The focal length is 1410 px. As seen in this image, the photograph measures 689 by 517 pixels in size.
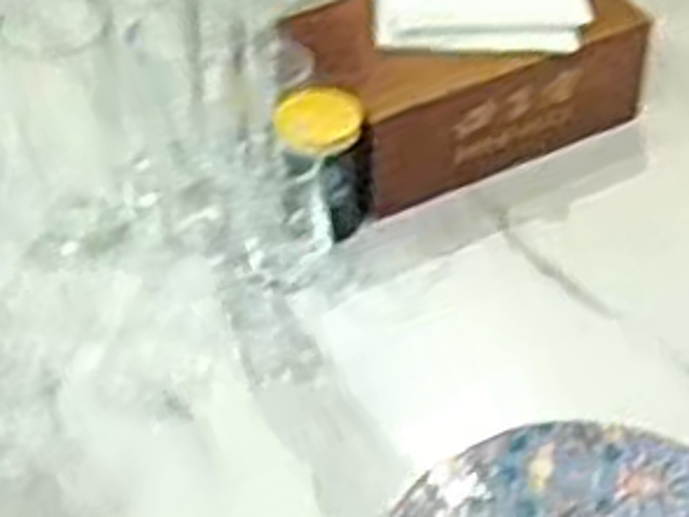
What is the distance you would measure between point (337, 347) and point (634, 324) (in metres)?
0.177

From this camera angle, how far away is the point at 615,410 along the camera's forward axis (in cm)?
79.3

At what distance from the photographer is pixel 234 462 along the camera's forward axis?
0.773 meters

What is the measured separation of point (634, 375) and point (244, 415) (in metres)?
0.224

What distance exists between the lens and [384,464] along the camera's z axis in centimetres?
78.1

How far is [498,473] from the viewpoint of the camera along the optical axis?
728 mm

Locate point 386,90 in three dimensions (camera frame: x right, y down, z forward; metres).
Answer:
(0.027, -0.104, 0.886)

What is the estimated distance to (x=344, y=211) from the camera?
874mm

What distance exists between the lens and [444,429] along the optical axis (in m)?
0.799

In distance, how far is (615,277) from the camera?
0.867 m

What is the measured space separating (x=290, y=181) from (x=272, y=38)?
11.4 centimetres

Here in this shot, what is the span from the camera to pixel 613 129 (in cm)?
96.1

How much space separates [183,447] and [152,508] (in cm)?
4.2

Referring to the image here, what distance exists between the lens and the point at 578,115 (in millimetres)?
937

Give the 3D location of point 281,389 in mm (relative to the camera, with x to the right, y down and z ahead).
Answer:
(-35, 75, 814)

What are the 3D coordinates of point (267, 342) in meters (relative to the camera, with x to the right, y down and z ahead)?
(-0.045, 0.050, 0.839)
